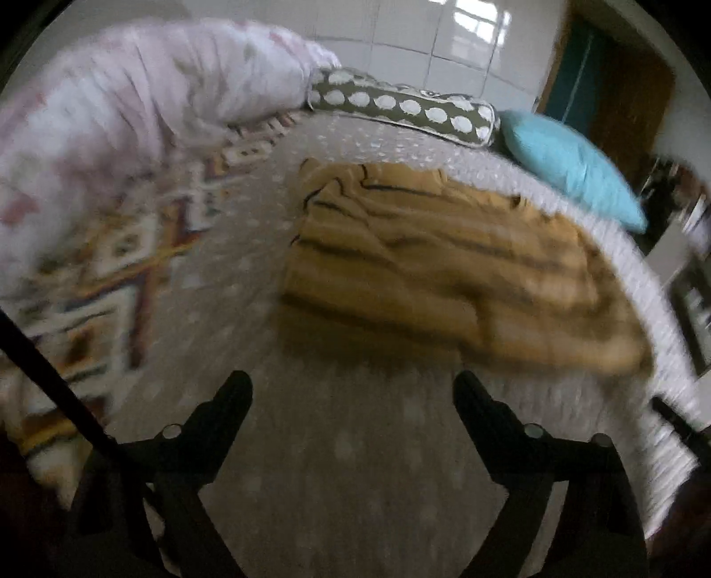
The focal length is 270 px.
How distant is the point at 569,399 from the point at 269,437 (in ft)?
0.762

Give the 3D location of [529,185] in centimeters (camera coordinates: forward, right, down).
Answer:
(43.7, 35.9, -23.1)

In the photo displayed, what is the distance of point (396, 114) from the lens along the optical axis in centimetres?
46.2

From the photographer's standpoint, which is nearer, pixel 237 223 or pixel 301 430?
pixel 301 430

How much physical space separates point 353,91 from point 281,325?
524 mm

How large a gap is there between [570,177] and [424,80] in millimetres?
1734

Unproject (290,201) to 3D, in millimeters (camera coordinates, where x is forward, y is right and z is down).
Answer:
(271, -66, -102)

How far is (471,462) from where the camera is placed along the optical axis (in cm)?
13.6

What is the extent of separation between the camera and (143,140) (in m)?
0.244

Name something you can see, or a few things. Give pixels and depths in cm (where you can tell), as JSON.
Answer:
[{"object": "patterned blanket", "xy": [111, 266]}, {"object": "grey dotted bedspread", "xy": [355, 444], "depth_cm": 13.8}, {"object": "turquoise pillow", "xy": [573, 169]}, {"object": "pink-and-white quilt", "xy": [133, 98]}]

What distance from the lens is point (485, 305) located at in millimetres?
161

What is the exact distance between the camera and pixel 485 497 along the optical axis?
120 mm

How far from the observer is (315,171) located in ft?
0.815

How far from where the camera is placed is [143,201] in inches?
10.12

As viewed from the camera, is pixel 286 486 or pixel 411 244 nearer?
pixel 286 486

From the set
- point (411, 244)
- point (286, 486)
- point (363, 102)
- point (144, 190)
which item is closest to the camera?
point (286, 486)

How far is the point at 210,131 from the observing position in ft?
1.078

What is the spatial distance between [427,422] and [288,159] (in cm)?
35.5
